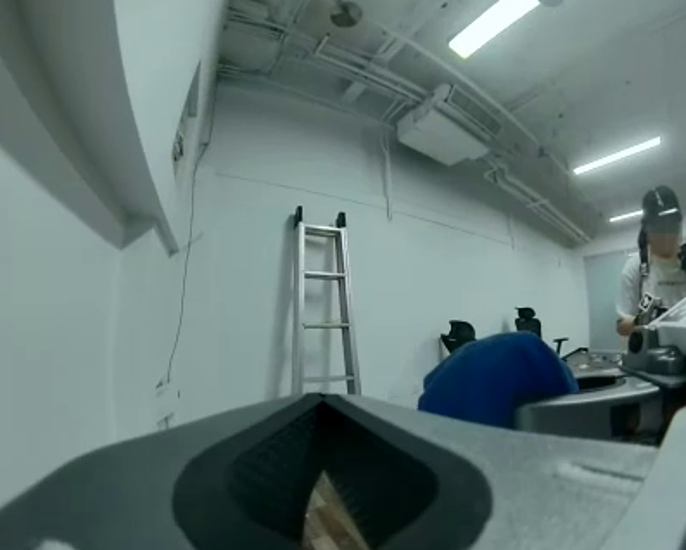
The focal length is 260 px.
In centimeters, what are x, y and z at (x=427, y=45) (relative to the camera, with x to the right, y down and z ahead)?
(73.9, -187.6, 168.2)

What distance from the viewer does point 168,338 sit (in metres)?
1.346

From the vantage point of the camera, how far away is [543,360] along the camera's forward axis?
17.1cm

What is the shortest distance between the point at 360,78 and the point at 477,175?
2378 mm

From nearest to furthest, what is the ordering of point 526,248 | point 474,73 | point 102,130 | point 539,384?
1. point 539,384
2. point 102,130
3. point 474,73
4. point 526,248

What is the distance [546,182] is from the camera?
336.1 centimetres

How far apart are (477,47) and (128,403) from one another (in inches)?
107.76

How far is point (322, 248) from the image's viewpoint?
209.1 centimetres

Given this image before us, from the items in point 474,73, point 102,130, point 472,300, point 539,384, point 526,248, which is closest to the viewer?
point 539,384

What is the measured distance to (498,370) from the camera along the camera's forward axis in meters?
0.172

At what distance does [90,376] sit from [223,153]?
1.729 metres

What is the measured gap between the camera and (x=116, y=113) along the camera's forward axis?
343 mm

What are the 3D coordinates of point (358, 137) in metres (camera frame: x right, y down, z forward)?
(0.172, -1.372, 2.413)

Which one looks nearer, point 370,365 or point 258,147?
point 258,147

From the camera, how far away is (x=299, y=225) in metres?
1.850

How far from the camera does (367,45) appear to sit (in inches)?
65.83

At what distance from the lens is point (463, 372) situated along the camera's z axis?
0.583ft

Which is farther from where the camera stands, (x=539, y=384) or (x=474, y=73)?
(x=474, y=73)

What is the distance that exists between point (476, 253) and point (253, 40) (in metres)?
3.235

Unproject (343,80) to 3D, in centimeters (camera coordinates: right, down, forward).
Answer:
(2.9, -184.6, 211.8)

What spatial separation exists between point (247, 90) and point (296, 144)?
0.660 metres

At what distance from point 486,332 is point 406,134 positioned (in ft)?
8.331

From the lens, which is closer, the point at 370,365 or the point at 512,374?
the point at 512,374
